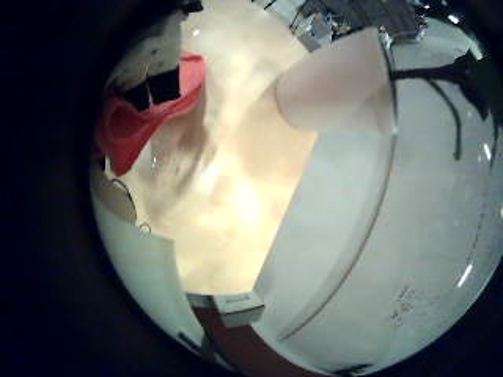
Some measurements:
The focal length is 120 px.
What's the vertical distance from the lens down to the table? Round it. 0.23 metres
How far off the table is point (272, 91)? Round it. 0.00 metres
